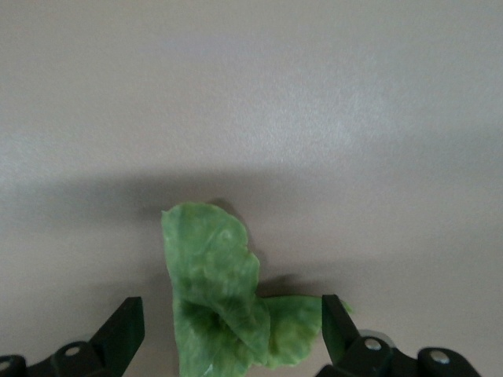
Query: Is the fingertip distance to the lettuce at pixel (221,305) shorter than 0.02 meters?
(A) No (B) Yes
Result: (B)
